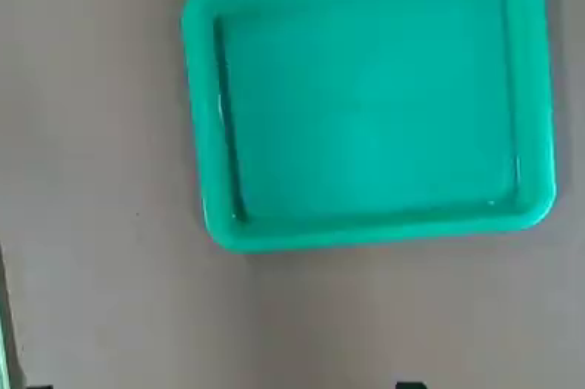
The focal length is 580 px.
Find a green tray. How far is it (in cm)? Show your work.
Pixel: (373, 93)
Edge pixels: (191, 114), (551, 81)
Size in pixels = sqrt((551 - 191)^2 + (114 - 81)^2) = 362 px
True size: about 34.1 cm
Depth = focal length * true size / size in pixels = 580 * 34.1 / 362 = 54.6 cm
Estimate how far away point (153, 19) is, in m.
0.590
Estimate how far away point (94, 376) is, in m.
0.640
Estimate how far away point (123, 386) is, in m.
0.637
